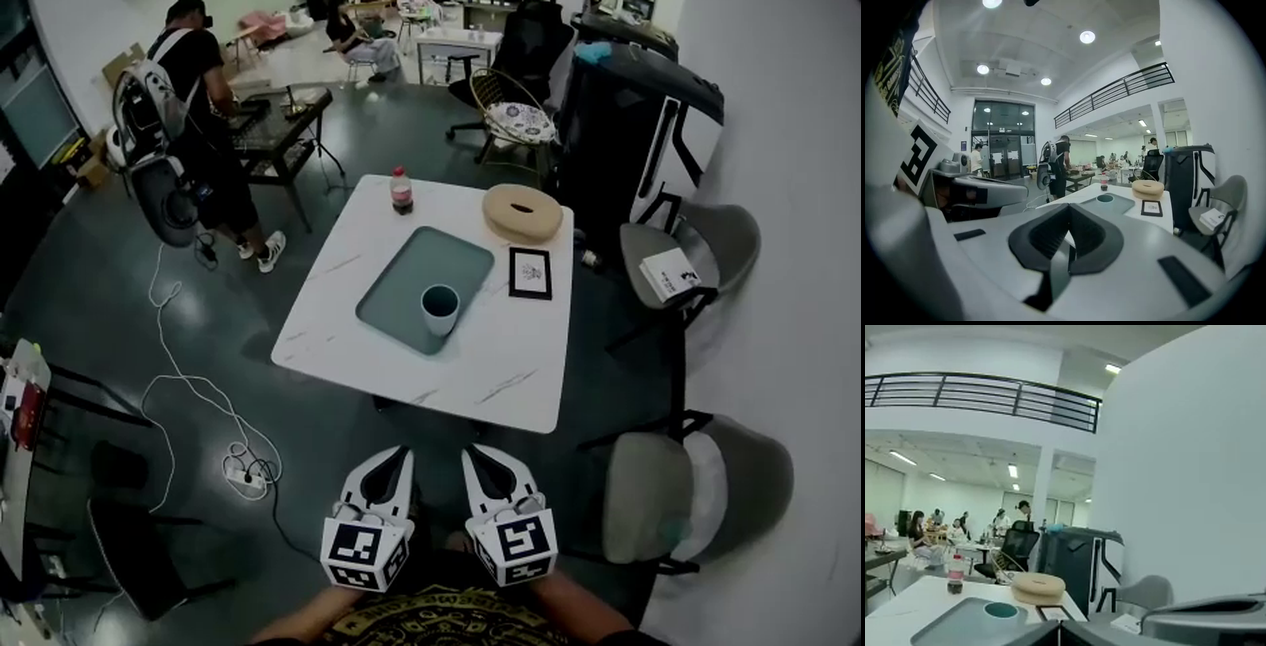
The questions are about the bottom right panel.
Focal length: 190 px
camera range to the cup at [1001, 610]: 0.39m
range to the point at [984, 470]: 5.37m
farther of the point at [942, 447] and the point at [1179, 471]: The point at [942, 447]
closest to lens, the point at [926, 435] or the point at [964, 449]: The point at [926, 435]
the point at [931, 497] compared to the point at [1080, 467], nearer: The point at [1080, 467]
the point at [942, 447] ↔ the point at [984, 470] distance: 1.57m
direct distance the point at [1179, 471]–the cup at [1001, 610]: 1.53m
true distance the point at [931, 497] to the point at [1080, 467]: 5.01m
